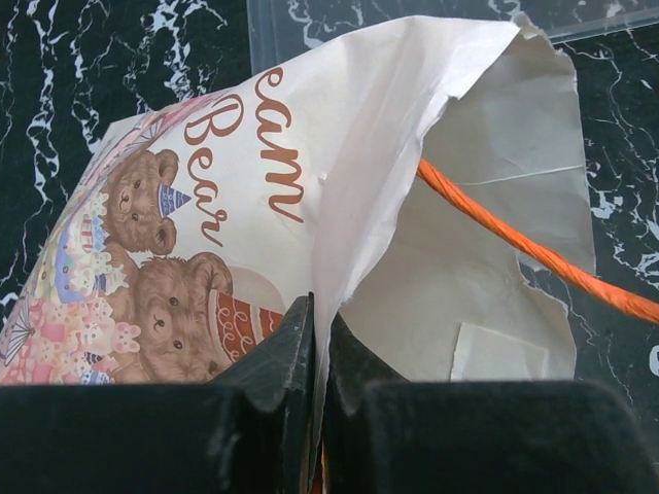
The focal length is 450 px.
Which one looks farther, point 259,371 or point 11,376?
point 11,376

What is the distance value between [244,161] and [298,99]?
0.031 m

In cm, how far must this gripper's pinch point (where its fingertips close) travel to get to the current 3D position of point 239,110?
8.3

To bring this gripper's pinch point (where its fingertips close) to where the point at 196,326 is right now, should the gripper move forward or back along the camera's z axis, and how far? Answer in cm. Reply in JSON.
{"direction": "forward", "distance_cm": 3.1}

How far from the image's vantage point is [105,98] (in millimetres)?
424

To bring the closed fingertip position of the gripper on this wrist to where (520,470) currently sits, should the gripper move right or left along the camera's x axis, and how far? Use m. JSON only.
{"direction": "right", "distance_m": 0.017}

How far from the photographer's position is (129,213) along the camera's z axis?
19.8cm

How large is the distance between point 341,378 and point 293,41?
402 mm

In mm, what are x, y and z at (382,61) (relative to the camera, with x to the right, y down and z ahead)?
(17, -59, 143)

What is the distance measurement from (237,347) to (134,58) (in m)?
0.385

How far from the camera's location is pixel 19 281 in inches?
14.47

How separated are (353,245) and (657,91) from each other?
0.360 m

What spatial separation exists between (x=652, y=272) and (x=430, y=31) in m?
0.272

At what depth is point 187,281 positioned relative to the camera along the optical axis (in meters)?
0.182

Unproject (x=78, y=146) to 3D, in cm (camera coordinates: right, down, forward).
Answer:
(-23.4, -9.4, 40.9)

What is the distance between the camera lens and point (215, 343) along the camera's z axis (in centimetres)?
17.5

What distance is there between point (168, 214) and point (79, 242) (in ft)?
0.193

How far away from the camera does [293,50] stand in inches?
16.25

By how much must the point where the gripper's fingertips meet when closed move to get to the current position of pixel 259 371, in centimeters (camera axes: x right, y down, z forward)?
(-0.8, 0.3, -6.6)

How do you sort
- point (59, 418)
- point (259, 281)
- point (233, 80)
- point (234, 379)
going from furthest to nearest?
point (233, 80) → point (259, 281) → point (234, 379) → point (59, 418)

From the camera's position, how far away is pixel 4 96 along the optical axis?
442 mm

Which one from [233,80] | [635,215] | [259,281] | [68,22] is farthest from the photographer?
[68,22]

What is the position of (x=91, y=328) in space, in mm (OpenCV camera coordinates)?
(-109, 38, 201)

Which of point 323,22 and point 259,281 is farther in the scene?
point 323,22

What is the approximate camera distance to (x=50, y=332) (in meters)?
0.210

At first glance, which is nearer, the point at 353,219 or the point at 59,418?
the point at 59,418

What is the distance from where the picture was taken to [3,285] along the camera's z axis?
36.8 cm
